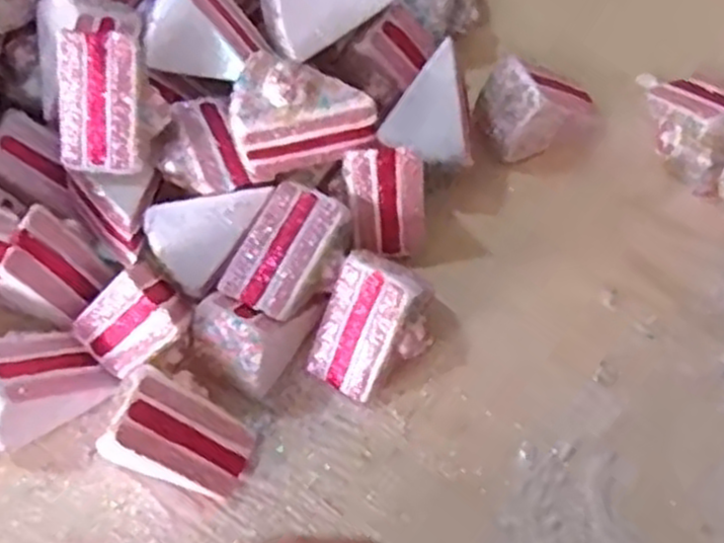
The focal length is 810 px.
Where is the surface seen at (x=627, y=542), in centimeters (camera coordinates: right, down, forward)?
(16.2, 16.6, 49.7)

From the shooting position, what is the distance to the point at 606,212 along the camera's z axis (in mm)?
613

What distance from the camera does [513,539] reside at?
1.644 ft

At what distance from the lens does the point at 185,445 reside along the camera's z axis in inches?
19.87

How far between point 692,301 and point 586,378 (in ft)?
0.31

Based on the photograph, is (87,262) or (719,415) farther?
(87,262)

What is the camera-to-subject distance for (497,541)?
502mm

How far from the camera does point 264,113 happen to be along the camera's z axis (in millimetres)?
517

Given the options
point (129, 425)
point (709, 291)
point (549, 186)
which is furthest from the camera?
point (549, 186)

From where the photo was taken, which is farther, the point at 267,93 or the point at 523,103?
the point at 523,103

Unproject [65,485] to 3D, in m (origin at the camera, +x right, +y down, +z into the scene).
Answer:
(-0.198, 0.143, 0.543)

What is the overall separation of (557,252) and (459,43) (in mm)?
209

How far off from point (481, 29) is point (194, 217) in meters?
0.31

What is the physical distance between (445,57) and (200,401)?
29.2 cm

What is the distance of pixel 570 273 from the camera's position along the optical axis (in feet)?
1.93

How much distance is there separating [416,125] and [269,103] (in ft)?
0.38

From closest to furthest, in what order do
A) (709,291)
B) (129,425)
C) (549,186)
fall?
(129,425) → (709,291) → (549,186)

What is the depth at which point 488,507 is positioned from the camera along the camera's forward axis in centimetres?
51.1

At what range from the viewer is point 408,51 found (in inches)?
24.98

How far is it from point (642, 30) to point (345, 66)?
28.5 centimetres

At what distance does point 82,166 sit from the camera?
1.834ft

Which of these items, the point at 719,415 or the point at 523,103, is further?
the point at 523,103

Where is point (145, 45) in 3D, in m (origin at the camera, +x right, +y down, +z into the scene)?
(-0.160, -0.168, 0.602)
